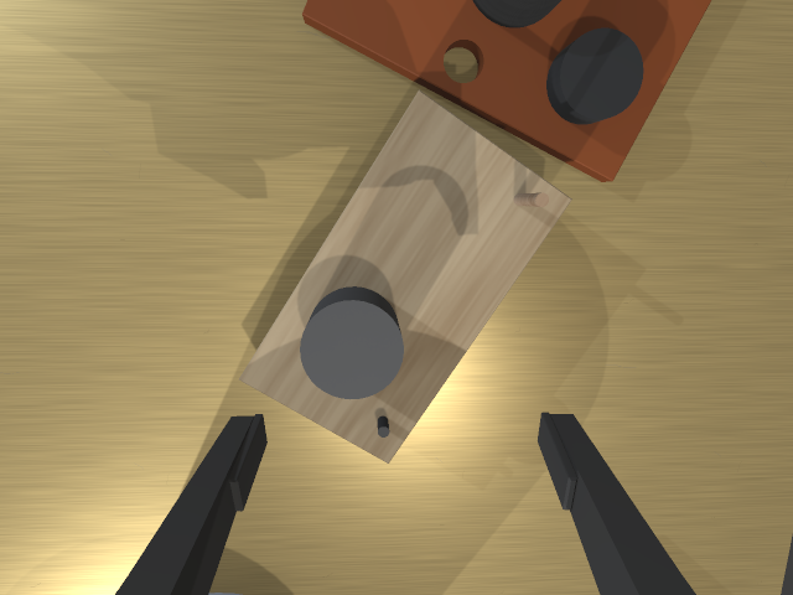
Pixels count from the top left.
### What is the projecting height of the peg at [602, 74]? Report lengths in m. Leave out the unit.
0.016

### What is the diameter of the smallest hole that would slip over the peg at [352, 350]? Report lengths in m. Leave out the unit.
0.038

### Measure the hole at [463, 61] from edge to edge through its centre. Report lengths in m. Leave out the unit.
0.018

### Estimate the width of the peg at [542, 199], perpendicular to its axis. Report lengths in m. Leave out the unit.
0.005

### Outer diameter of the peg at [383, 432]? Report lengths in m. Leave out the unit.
0.005

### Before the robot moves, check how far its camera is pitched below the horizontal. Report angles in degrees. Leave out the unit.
78

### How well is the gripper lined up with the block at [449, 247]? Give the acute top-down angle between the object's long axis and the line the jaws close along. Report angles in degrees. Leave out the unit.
56

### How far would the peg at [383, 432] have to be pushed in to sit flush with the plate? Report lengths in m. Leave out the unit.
0.010

